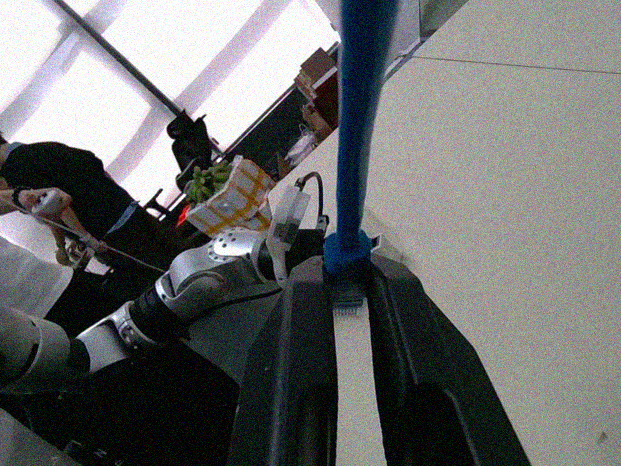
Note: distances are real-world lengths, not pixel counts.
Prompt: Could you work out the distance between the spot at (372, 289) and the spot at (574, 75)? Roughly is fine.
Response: 408 millimeters

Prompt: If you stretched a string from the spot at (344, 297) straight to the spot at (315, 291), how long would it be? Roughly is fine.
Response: 22 millimeters

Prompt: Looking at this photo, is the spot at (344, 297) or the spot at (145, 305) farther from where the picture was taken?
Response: The spot at (145, 305)

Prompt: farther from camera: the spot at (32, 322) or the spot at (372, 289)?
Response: The spot at (32, 322)

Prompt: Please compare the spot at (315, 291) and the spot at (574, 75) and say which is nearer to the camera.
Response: The spot at (315, 291)

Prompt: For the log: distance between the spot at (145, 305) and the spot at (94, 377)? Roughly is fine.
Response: 86 millimeters

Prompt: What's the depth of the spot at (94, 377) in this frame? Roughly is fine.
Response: 390 millimeters

